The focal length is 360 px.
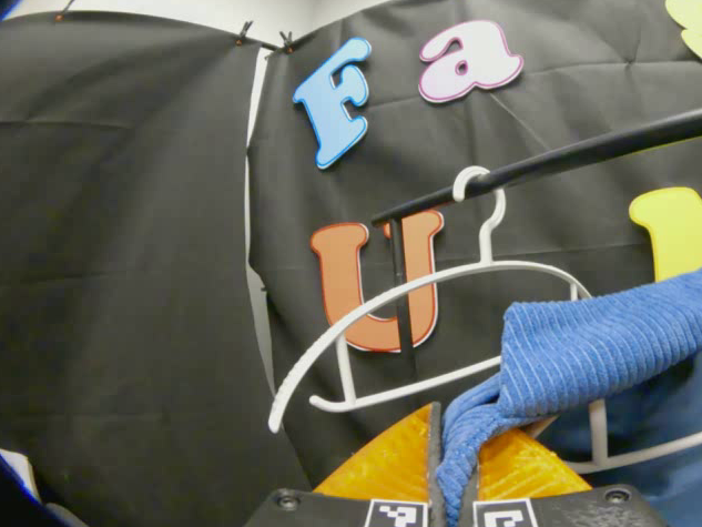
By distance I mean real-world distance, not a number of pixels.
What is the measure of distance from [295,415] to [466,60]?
958 millimetres

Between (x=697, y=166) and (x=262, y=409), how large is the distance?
3.256 ft

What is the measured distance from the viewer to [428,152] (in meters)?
0.606

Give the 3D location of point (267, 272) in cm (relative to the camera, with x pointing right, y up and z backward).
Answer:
(-19.4, -2.4, -80.5)

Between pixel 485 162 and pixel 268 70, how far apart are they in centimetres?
72.5

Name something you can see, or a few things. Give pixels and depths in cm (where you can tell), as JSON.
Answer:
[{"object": "empty white hanger", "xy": [440, 275]}, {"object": "blue ribbed garment", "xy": [632, 344], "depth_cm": 8.6}, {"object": "black rail", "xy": [610, 145], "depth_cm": 14.7}]

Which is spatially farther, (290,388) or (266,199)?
(266,199)

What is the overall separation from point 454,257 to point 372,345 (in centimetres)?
24.7

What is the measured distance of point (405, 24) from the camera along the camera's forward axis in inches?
25.13

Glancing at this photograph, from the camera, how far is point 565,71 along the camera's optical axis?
1.470 feet

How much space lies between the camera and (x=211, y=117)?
76.1cm

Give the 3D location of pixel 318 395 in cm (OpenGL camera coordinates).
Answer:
(-9.0, -33.8, -76.4)

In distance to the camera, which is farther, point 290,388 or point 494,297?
point 494,297

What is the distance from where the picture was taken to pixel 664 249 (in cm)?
35.7

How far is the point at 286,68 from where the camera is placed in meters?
0.840

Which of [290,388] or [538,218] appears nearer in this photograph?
[290,388]

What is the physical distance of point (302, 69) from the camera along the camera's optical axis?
0.804 meters

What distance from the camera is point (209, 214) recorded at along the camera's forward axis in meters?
0.748
